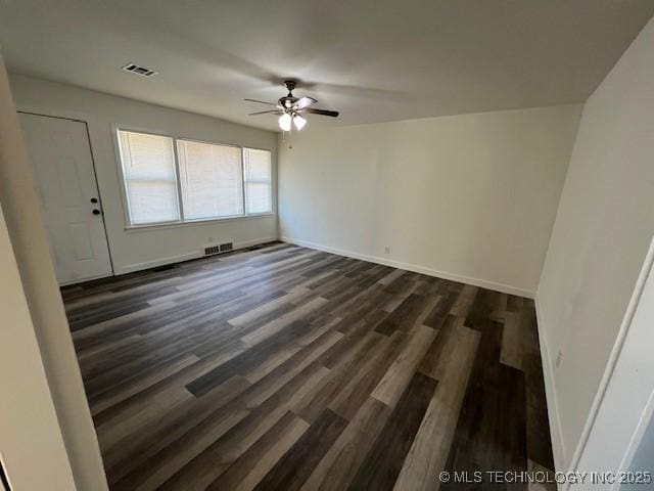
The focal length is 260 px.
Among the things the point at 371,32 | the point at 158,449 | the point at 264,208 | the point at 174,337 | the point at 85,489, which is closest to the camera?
the point at 85,489

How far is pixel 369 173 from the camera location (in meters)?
4.70

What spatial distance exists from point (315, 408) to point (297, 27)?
2.59 m

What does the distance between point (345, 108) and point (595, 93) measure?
2606mm

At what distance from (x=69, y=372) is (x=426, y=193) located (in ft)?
14.2

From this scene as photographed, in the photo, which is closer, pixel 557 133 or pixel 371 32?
pixel 371 32

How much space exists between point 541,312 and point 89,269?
5.68 m

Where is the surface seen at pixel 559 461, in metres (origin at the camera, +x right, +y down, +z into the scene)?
(1.25, 1.16, 1.42)

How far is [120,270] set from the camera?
12.8 ft

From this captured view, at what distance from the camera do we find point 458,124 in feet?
12.3

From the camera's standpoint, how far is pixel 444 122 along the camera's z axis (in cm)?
385

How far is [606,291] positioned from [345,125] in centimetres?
431

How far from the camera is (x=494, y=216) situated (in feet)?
12.0

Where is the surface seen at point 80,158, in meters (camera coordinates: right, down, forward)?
(-3.15, -1.12, 3.38)

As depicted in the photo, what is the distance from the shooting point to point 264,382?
1.98 meters

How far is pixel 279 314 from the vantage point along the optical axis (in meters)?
2.92

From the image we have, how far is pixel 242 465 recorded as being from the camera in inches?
55.9

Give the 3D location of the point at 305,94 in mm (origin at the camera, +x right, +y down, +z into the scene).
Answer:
(-259, -1777, 3117)

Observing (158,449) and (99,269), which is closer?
(158,449)

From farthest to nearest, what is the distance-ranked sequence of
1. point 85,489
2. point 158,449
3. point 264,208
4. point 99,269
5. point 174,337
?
point 264,208
point 99,269
point 174,337
point 158,449
point 85,489

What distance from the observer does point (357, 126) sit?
4684 millimetres

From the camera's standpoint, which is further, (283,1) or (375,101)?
(375,101)

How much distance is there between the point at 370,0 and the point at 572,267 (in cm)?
234
